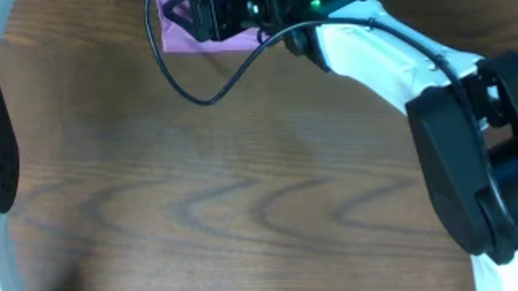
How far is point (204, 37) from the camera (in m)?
0.84
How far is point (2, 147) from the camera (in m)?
0.54
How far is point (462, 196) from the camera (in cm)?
51.0
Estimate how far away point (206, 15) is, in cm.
82.6
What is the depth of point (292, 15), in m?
0.72
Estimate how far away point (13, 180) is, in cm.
56.6
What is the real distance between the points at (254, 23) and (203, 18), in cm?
5.9
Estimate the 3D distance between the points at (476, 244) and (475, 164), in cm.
6.1
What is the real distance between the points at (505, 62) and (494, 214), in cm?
10.8
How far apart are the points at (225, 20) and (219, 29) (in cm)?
1.5
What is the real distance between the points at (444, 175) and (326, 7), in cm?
23.4
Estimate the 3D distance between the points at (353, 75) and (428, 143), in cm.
15.9
